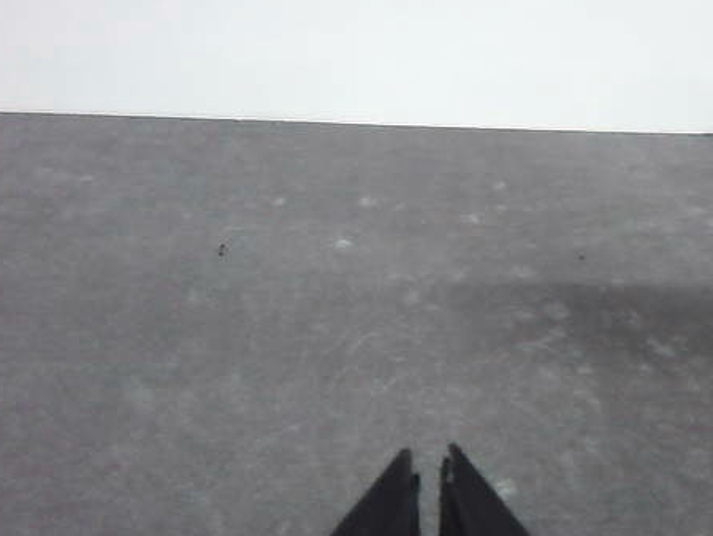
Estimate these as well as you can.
[request] Which object, the surface at (309, 3) or the grey table near (221, 397), has more distance to the camera?
[reply] surface at (309, 3)
[request] Camera distance of the surface at (396, 417), in mm? No need to be exact. Number only.
[reply] 325
[request] What's the length of the vector from the surface at (396, 417) to the grey table near (221, 397), in mm? No need to be exact. Number only.
[reply] 82
